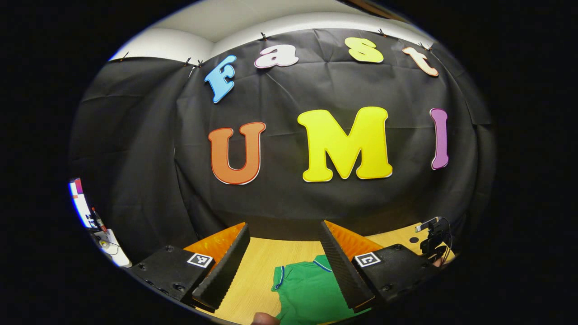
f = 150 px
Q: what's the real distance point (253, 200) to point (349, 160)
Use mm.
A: ~409 mm
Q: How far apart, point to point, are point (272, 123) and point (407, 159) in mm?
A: ~561 mm
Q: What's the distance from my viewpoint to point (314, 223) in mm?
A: ~522 mm
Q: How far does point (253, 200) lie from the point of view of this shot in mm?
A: ~559 mm
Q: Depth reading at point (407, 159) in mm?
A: ~421 mm
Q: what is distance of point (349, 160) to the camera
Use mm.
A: ~480 mm
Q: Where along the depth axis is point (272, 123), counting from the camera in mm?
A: ~542 mm
